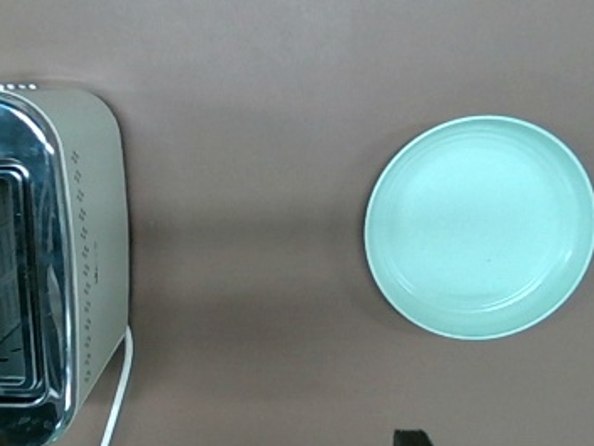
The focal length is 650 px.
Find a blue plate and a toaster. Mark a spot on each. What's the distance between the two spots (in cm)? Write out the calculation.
Blue plate: pixel (483, 207), depth ≈ 57.4 cm
Toaster: pixel (12, 165), depth ≈ 40.9 cm
Gap across the image ≈ 35.8 cm
Depth gap = 57.4 - 40.9 = 16.5 cm
Straight-line distance = √(gap across the image² + depth gap²) = √(35.8² + 16.5²) = 39.4 cm
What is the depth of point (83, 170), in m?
0.456
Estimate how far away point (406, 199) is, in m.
0.576
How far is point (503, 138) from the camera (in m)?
0.561
